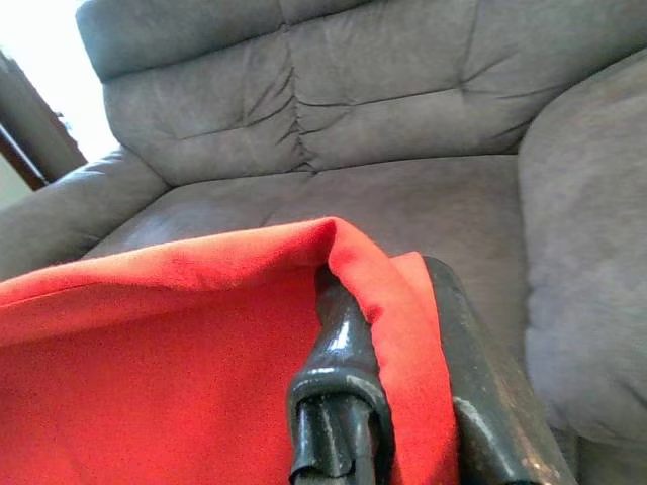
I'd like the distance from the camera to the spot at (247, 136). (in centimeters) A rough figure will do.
About 99 centimeters

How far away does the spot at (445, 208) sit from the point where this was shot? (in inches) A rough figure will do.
About 25 inches

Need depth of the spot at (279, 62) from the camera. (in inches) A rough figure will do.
About 36 inches

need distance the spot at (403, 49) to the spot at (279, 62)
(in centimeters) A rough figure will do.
About 30 centimeters

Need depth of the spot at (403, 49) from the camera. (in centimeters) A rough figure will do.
About 77 centimeters

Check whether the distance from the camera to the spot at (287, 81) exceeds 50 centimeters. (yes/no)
Yes

